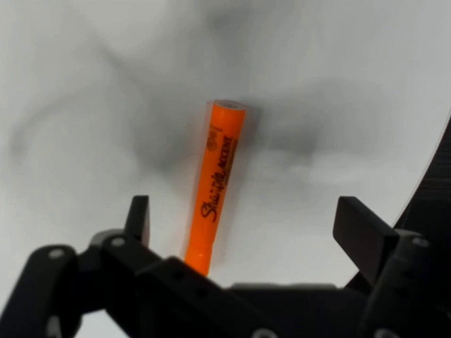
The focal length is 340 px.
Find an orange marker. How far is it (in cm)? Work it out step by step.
Pixel: (227, 111)
Edges: (198, 184), (226, 190)
Span in pixels = √((226 - 198)² + (190 - 184)²) = 29 px
Physical span ≈ 1.6 cm
Depth = focal length · physical span / span in pixels = 340 · 1.6 / 29 = 18.8 cm
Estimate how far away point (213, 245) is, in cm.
23.4
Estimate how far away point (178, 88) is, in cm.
19.4
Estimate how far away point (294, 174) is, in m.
0.211
